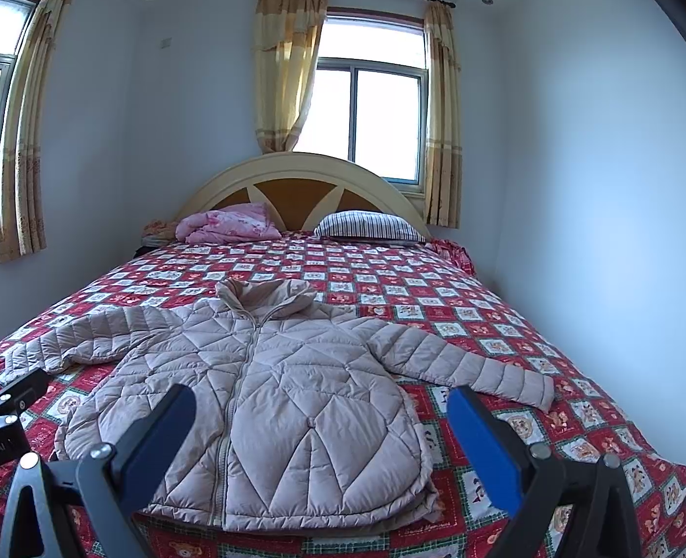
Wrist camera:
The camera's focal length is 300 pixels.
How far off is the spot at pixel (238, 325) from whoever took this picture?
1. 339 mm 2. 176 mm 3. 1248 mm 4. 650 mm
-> 4
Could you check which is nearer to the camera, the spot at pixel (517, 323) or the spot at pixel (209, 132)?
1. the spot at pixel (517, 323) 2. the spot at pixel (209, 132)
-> 1
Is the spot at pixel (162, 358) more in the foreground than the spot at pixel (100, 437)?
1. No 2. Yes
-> 1
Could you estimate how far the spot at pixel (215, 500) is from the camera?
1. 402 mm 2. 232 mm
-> 2
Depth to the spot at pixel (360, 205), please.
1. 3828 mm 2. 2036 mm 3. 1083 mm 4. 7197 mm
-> 2
